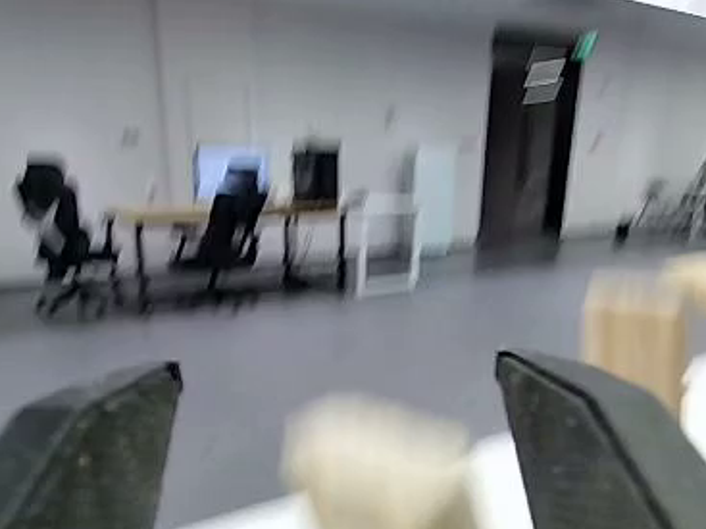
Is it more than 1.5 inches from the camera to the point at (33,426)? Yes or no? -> Yes.
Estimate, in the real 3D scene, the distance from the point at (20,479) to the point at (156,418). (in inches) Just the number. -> 1.2
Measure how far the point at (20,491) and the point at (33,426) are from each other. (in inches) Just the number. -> 0.4
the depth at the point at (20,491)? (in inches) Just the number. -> 2.2
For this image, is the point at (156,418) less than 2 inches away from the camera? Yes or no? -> No.
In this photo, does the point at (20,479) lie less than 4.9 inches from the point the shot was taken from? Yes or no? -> Yes.
